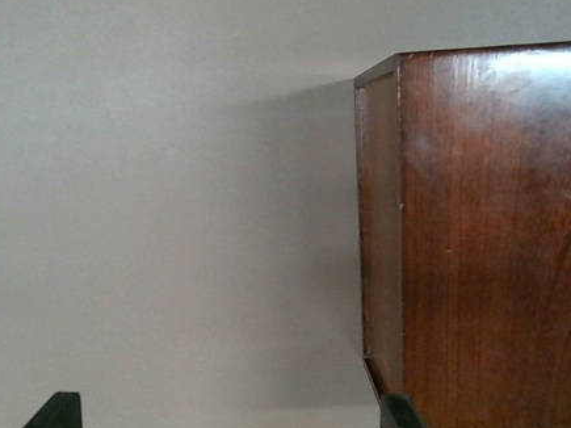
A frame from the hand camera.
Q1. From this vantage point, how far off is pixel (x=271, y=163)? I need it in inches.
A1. 23.5 inches, roughly.

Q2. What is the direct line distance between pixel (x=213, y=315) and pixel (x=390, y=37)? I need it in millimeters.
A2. Best guess: 386 millimeters.

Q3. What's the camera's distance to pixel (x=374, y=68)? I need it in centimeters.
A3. It's 46.6 centimeters away.

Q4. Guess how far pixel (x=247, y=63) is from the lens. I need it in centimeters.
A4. Roughly 57.8 centimeters from the viewpoint.

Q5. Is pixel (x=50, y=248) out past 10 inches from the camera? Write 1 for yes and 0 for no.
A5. 1

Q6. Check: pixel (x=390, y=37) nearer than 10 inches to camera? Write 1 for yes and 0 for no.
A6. 0

